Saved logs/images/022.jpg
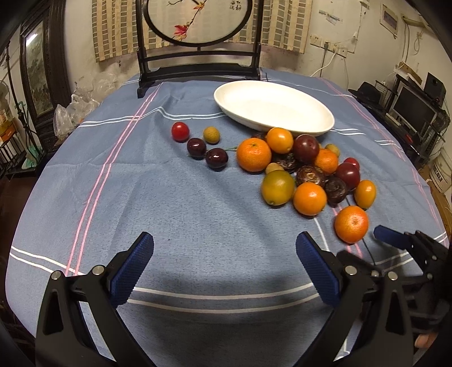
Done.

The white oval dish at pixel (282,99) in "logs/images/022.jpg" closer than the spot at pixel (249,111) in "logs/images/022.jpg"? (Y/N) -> N.
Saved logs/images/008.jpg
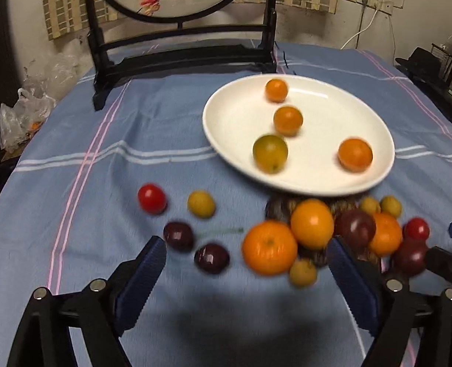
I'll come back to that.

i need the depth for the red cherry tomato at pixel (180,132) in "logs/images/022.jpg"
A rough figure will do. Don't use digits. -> Twenty-five centimetres.
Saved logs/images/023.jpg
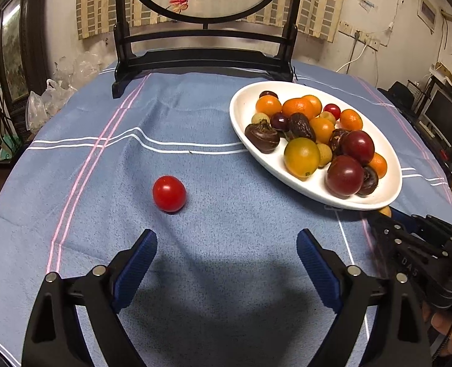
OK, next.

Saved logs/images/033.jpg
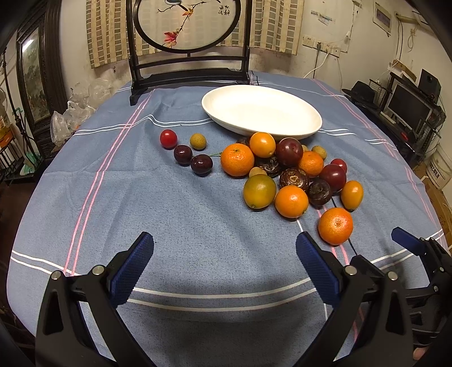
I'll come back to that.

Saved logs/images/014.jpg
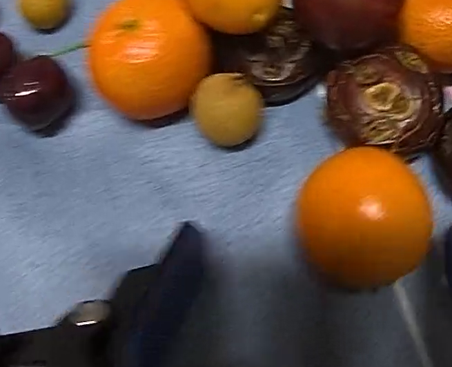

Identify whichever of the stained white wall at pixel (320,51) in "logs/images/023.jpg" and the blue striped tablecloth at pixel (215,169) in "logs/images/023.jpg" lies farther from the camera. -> The stained white wall.
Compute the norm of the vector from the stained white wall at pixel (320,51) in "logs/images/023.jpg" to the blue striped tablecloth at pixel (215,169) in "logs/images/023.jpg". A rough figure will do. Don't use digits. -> One hundred twelve centimetres.
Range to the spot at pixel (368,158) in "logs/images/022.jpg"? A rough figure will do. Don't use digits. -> Twenty-five centimetres.
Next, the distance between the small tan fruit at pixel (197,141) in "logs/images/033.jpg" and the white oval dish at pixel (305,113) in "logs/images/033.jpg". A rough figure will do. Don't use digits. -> Twenty-seven centimetres.
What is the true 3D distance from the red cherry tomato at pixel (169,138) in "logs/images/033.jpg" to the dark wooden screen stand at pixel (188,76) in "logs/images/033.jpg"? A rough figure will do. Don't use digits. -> Thirty-two centimetres.
